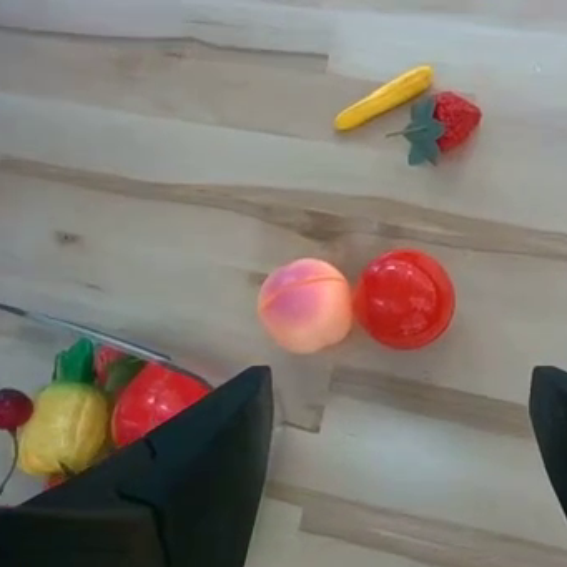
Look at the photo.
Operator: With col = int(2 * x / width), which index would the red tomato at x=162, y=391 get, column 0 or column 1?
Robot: column 0
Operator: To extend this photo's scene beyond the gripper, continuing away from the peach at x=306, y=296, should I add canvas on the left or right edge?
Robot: right
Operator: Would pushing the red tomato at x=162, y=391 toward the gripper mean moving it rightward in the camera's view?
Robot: yes
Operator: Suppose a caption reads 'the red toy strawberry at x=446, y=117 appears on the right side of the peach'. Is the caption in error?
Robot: no
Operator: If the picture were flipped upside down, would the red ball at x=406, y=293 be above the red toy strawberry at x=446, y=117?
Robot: yes
